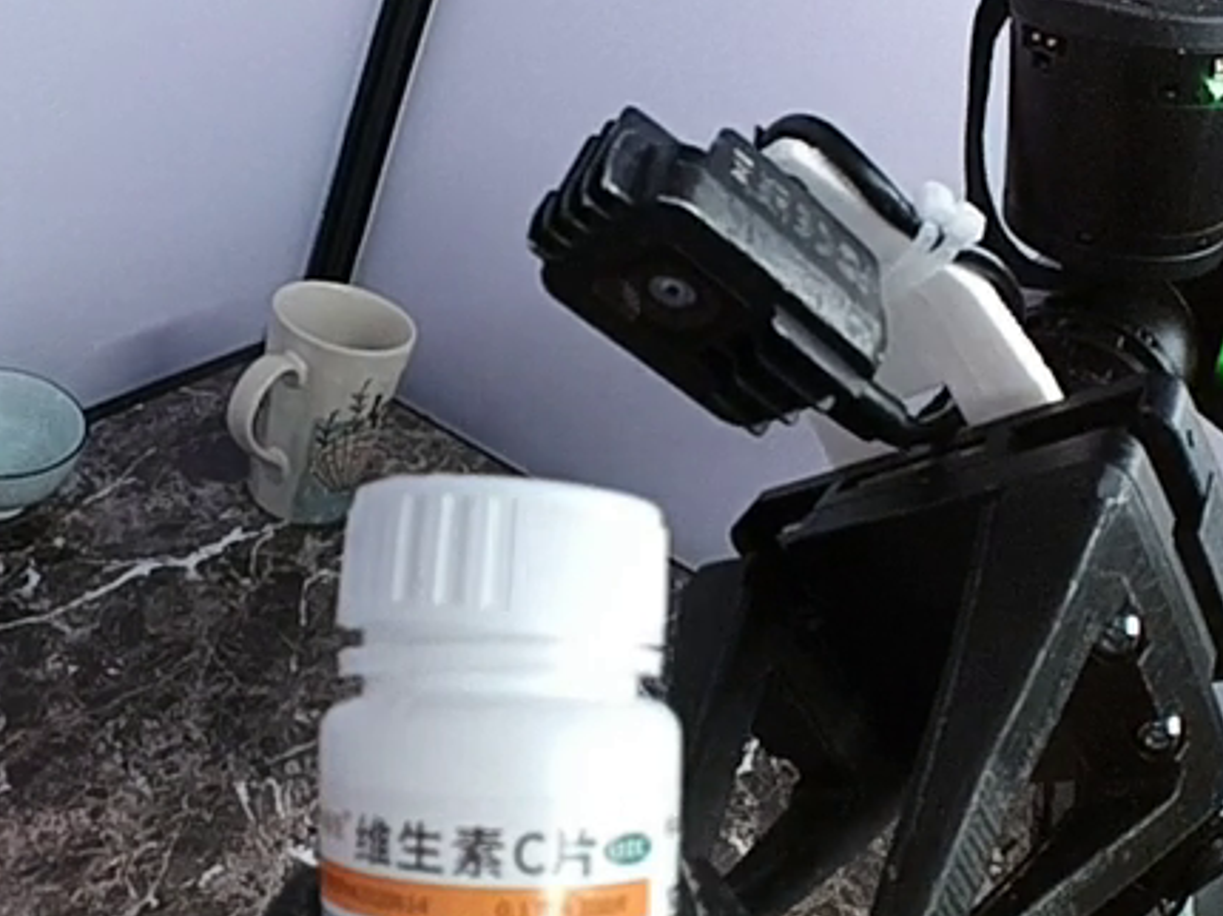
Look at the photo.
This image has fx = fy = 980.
### Leave the leftmost of the two items and take the other. Which one gets taken, the white pill bottle located at 499,769 or the mug?
The white pill bottle.

### Compared with the left side of the image, does the right side show more or less of the mug?
Less.

### Treating the image as a 2D array with row 0 at the bottom, is the white pill bottle located at 499,769 in a lower-numbered row than the mug?
Yes.

